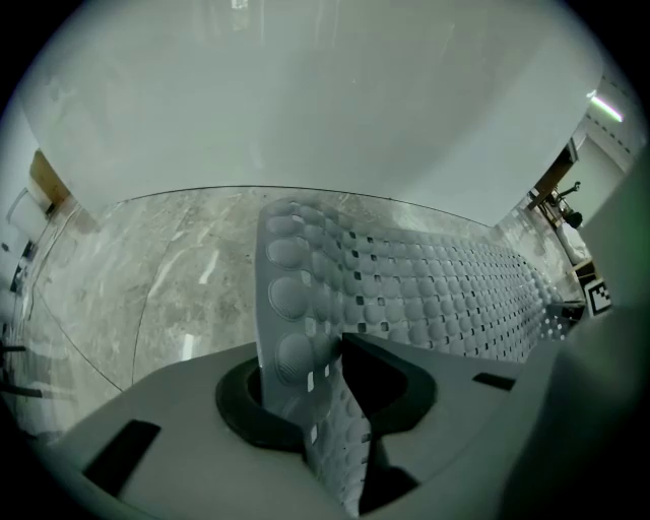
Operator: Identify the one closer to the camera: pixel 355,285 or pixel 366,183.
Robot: pixel 355,285
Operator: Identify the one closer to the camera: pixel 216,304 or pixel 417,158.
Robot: pixel 216,304
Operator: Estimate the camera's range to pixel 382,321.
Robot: about 0.140 metres
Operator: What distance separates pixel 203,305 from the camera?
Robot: about 0.135 metres
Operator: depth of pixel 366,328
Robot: about 0.137 metres
